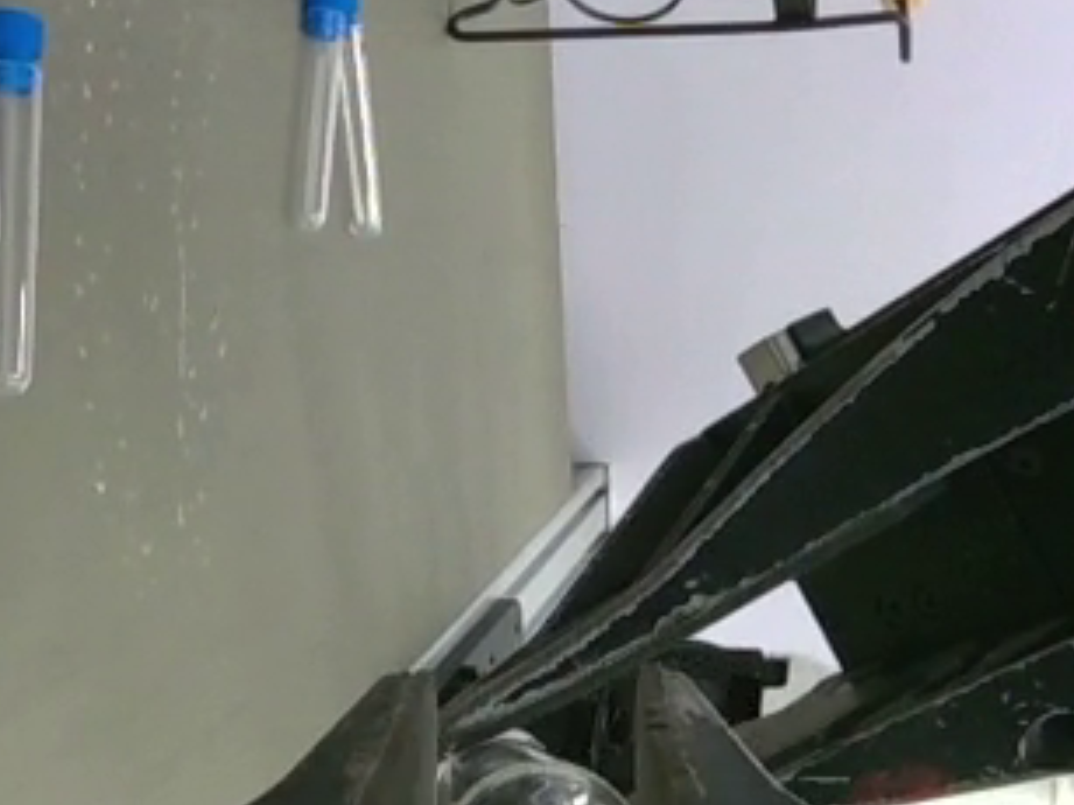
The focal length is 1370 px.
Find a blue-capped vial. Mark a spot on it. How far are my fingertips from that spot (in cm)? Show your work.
Where the fingertips would meet: pixel (530, 703), depth ≈ 14.9 cm
Blue-capped vial: pixel (8, 26), depth ≈ 31.0 cm
Ahead = object depth - fingertip depth = 31.0 - 14.9 = 16.1 cm
Right of the fingertips ≈ -11.8 cm
Down from the fingertips ≈ -13.4 cm
Distance = sqrt(ahead^2 + right^2 + down^2) = sqrt(16.1^2 + (-11.8)^2 + (-13.4)^2) = 24.0 cm
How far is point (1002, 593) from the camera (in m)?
0.19
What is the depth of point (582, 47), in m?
0.78
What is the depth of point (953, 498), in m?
0.19
